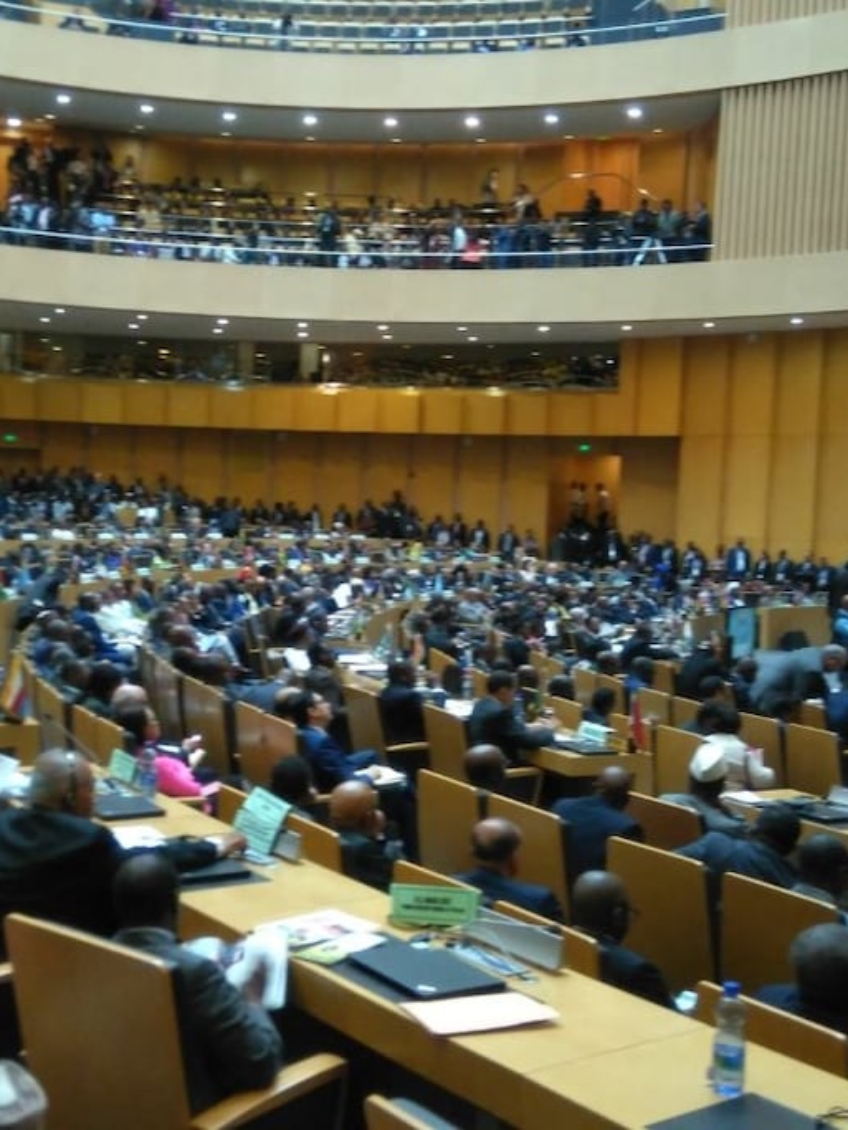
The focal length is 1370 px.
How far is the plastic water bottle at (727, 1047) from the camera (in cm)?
314.3
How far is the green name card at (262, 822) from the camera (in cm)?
496.1
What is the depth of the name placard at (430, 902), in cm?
413.3
